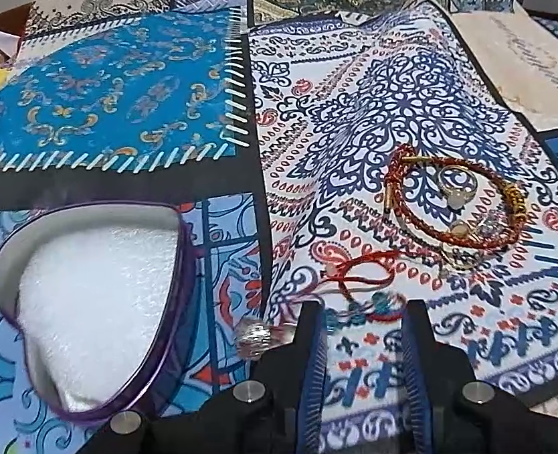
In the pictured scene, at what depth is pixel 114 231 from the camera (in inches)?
7.01

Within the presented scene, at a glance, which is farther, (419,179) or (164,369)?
(419,179)

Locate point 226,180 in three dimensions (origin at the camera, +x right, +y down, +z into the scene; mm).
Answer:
(-30, -26, 229)

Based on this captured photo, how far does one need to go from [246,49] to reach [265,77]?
0.124 feet

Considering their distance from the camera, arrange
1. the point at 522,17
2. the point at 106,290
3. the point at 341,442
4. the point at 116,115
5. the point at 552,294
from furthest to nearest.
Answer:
the point at 522,17 > the point at 116,115 > the point at 106,290 > the point at 552,294 > the point at 341,442

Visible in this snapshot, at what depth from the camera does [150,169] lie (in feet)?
0.770

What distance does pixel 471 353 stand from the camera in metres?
0.119

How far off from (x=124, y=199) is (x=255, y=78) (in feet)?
0.404

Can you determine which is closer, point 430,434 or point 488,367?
point 430,434

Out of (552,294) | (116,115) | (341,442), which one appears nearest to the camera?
(341,442)

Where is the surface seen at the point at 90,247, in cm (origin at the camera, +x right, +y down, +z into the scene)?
(-8.7, 1.0, 17.4)

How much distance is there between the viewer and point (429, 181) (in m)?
0.175

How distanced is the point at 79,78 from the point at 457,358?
304 mm

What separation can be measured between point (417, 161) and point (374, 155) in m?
0.021

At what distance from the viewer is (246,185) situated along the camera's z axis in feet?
0.743

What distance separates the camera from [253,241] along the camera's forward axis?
0.203 meters

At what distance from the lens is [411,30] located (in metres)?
0.261

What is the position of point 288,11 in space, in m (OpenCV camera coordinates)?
(0.001, -0.222, 0.388)

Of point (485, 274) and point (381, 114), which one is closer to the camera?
point (485, 274)

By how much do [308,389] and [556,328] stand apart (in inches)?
3.71

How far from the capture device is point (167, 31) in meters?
0.356

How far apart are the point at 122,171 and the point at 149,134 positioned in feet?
0.106

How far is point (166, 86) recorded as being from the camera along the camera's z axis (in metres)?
0.269
